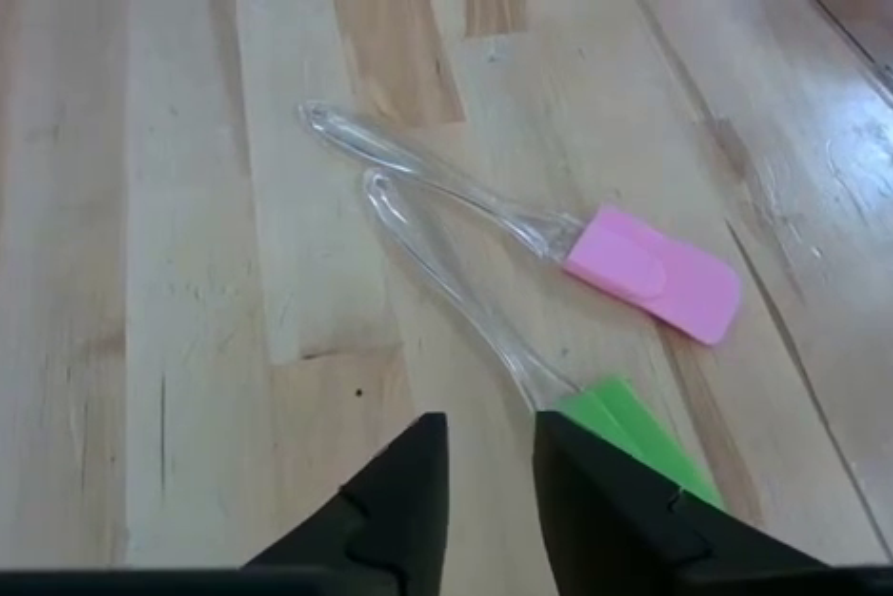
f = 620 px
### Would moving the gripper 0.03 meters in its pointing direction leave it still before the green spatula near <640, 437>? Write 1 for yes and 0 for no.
1

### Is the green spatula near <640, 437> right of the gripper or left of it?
right

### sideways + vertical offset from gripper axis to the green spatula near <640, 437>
right by 0.050 meters, down by 0.042 meters

